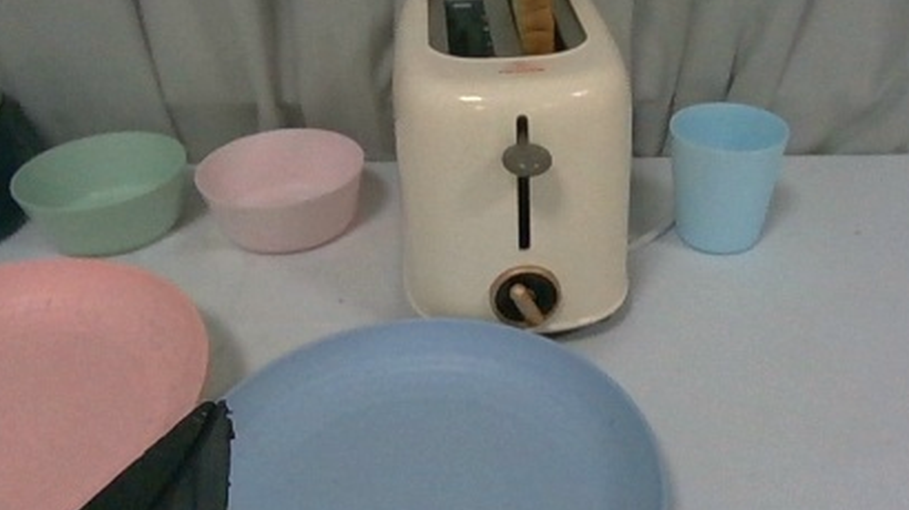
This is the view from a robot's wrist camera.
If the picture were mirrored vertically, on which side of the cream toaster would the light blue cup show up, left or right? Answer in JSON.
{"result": "right"}
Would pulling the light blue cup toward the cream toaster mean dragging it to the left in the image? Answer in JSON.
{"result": "yes"}
